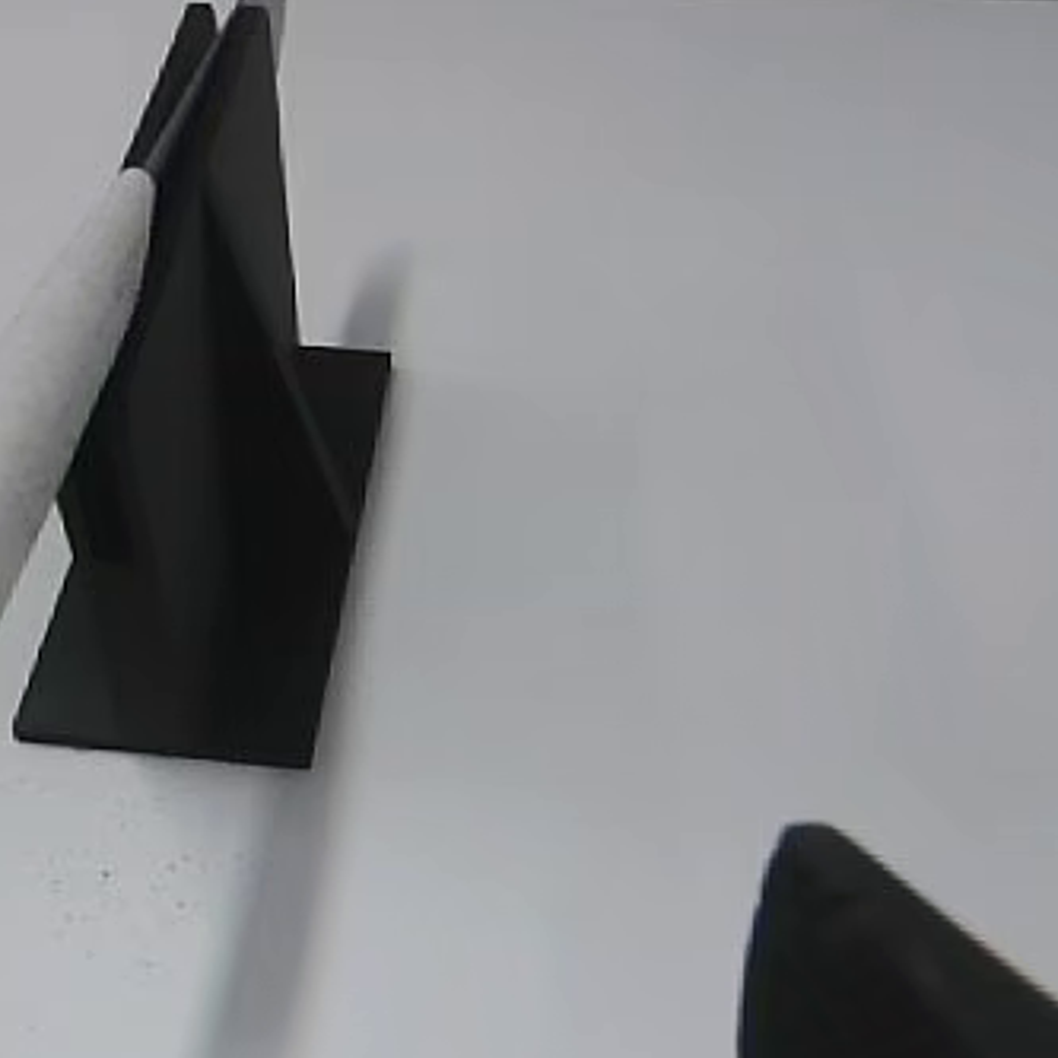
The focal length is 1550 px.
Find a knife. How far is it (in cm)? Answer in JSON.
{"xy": [11, 446], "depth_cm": 26.2}
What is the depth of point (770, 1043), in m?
0.12
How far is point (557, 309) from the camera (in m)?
0.50
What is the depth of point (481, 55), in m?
0.59
